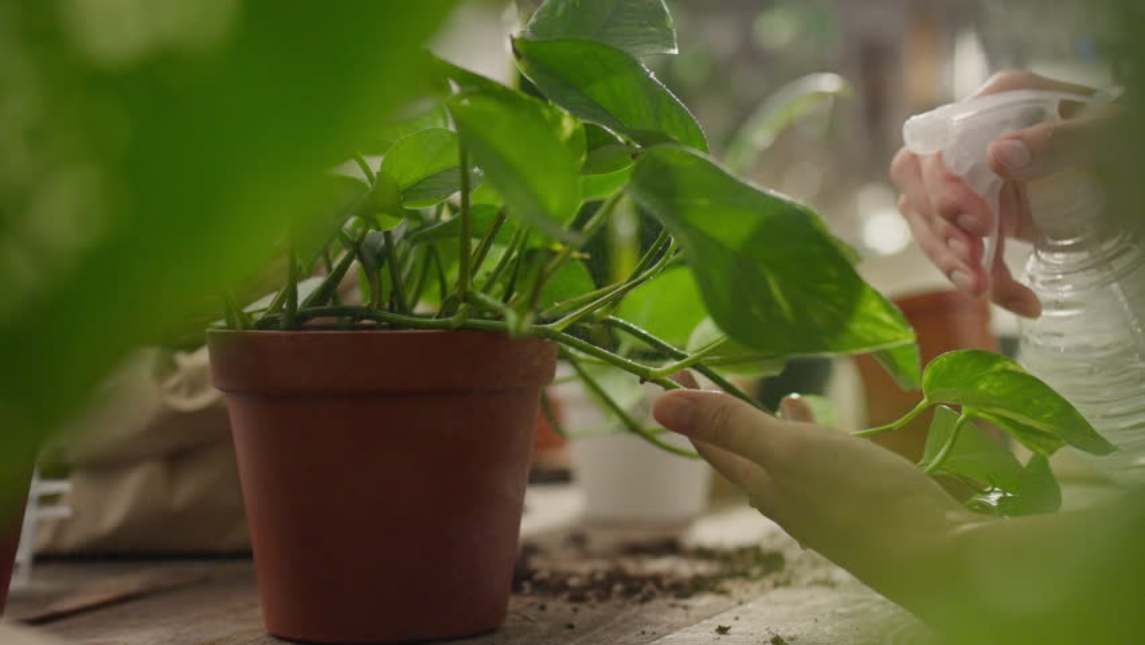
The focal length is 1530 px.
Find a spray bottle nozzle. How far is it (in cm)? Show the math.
Location: (977, 136)
Edges: (946, 164), (1063, 92)
Span in pixels = √((1063 − 946)² + (164 − 92)²) = 137 px
Real span ≈ 6.7 cm
Distance from the camera = focal length × real span / span in pixels = 1530 × 6.7 / 137 = 74.8 cm
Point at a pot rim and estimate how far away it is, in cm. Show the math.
Location: (376, 362)
Edges: (213, 362), (554, 362)
Span in pixels = 554 − 213 = 341 px
Real span ≈ 14.4 cm
Distance from the camera = focal length × real span / span in pixels = 1530 × 14.4 / 341 = 64.6 cm
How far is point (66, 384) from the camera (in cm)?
34.1
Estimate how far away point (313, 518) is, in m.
0.653
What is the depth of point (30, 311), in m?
0.339
